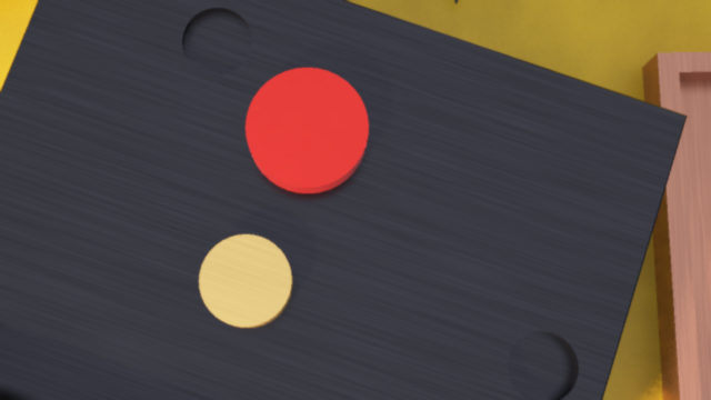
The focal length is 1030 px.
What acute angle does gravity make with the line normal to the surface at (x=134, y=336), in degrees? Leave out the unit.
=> 0
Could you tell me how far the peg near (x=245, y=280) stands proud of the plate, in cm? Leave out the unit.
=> 0.8
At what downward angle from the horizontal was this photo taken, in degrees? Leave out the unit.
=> 81
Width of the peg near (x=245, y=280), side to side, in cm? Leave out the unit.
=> 2.2
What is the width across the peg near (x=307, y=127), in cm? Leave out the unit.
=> 2.9
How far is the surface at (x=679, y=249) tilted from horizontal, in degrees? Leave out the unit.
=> 0
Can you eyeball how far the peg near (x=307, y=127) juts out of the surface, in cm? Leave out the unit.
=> 0.9
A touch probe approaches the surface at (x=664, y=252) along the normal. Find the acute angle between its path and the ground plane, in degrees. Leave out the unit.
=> 1
